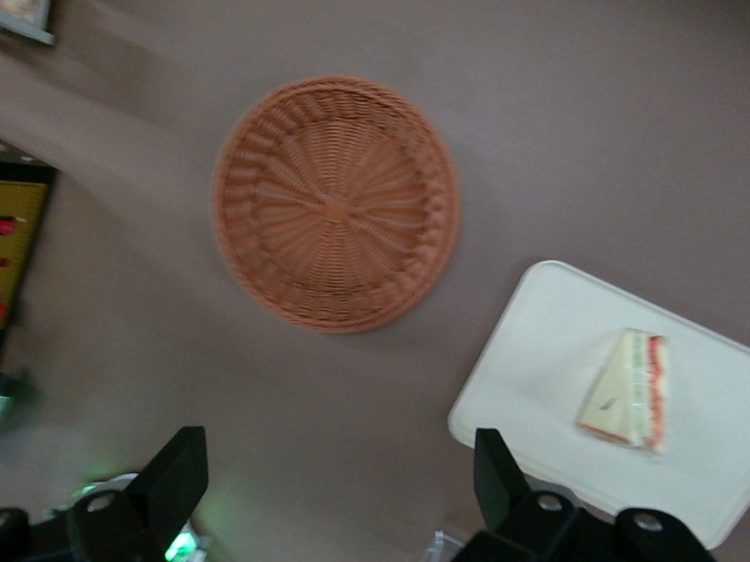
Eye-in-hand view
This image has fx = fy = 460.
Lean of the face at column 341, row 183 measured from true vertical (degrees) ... 89
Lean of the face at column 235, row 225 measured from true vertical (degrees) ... 35
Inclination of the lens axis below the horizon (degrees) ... 78
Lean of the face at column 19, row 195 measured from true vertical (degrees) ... 2
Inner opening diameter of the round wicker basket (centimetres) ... 27.5
